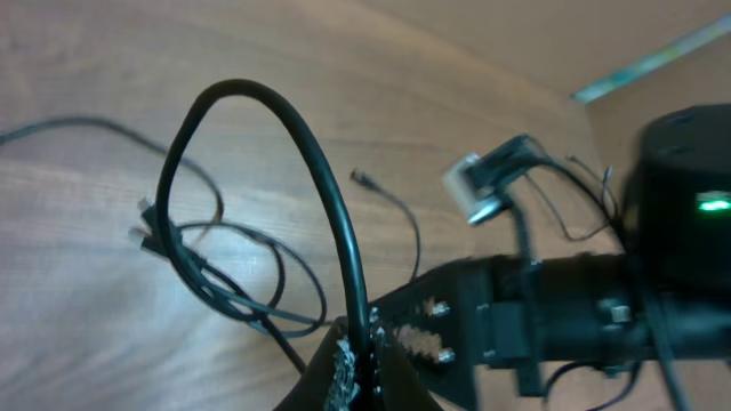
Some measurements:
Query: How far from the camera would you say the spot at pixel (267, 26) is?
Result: The depth is 20.2in.
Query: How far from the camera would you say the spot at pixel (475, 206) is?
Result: The depth is 8.4in.
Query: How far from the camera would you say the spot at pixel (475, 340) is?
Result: The depth is 6.4in.
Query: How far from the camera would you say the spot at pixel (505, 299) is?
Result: The depth is 6.9in.
